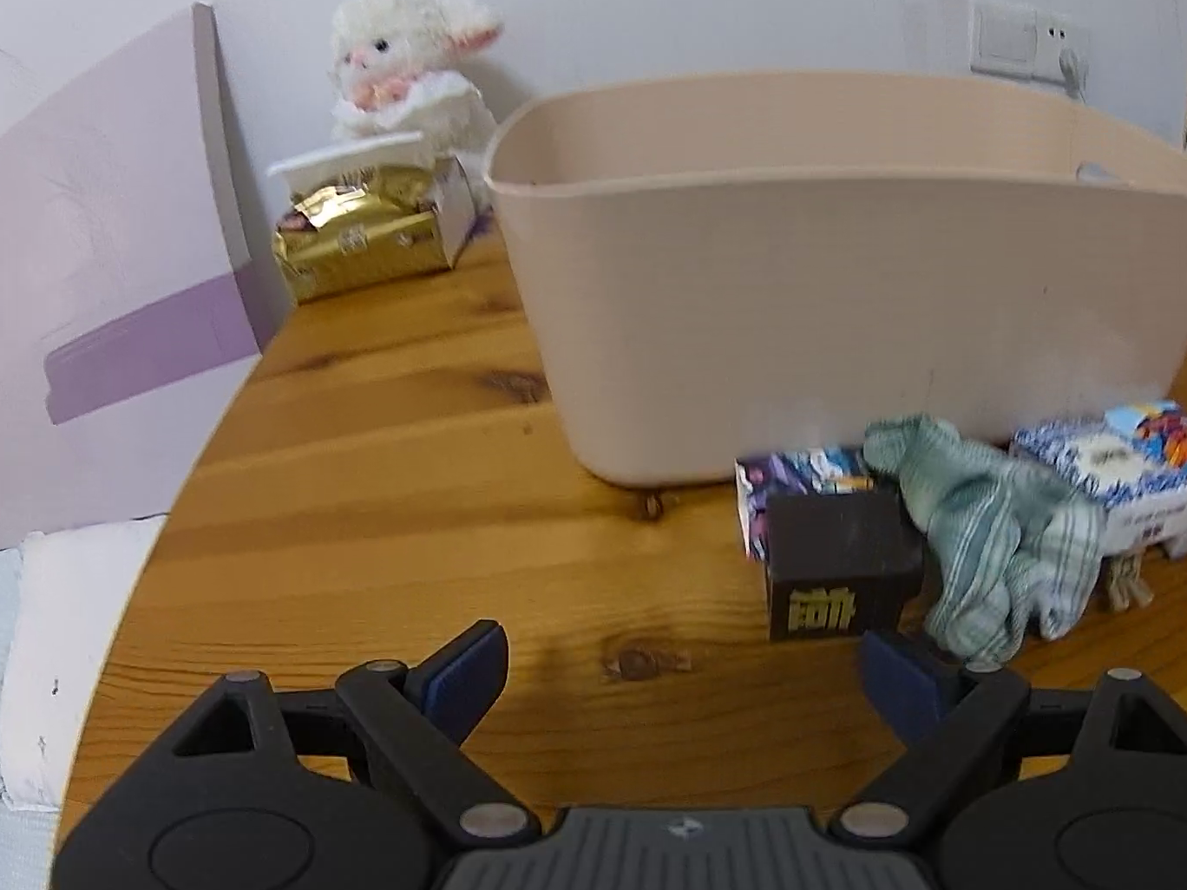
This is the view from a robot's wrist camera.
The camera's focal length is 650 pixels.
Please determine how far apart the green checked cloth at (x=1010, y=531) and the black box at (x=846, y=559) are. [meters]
~0.046 m
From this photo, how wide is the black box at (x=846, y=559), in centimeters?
~4.3 cm
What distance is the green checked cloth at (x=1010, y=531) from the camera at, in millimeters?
~160 mm
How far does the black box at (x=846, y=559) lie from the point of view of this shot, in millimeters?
~174 mm
